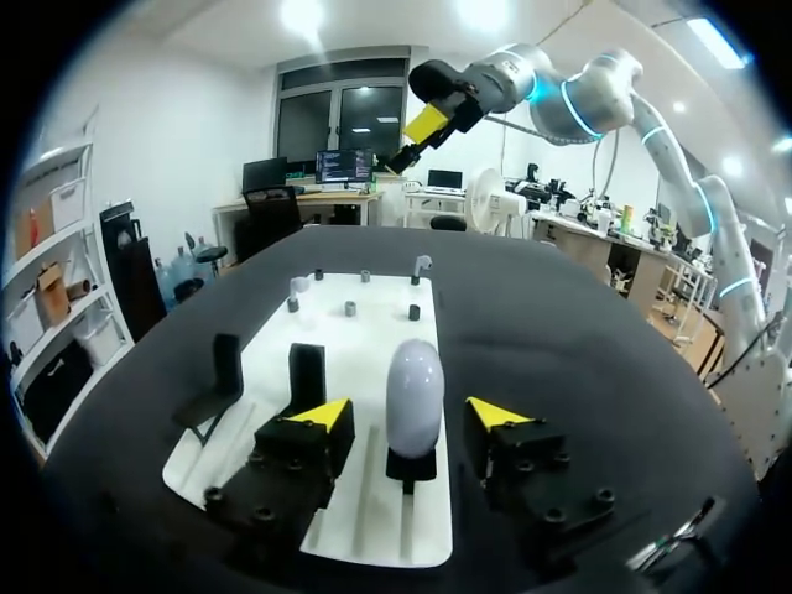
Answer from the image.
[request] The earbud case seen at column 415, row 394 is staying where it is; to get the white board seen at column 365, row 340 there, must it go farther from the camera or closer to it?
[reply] closer
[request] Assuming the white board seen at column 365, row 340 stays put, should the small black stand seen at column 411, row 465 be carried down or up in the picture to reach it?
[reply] up
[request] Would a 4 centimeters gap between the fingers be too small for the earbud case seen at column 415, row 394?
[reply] no
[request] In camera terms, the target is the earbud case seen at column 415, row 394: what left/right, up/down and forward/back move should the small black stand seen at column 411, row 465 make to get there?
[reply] right 0.1 centimeters, then up 3.3 centimeters, then forward 0.1 centimeters
